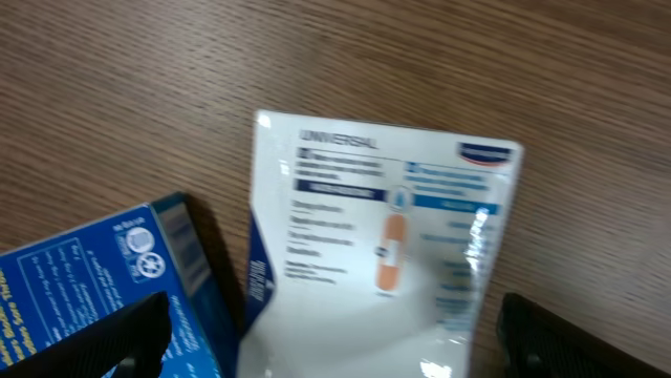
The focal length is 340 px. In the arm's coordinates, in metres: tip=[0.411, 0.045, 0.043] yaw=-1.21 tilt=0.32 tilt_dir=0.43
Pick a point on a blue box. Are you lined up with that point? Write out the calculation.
Blue box: at (78, 274)
Where the gripper would land: (337, 252)
Gap right in the image ≈ -0.091 m
Gap up in the image ≈ 0.000 m
Image right, in the arm's axes = (cos(yaw), sin(yaw)) = (cos(-1.21), sin(-1.21)) = (0.353, -0.936)
Image up, in the arm's axes = (-sin(yaw), cos(yaw)) = (0.936, 0.353)
Move = gap right × image right + gap up × image up = -0.091 × (0.353, -0.936) + 0.000 × (0.936, 0.353) = (-0.032, 0.085) m
New position = tip + move = (0.411, 0.045) + (-0.032, 0.085) = (0.379, 0.130) m
Distance to move = √((-0.032)² + 0.085²) = 0.091 m
Lined up (within 0.02 m)? 0.091 ≥ 0.02, so no
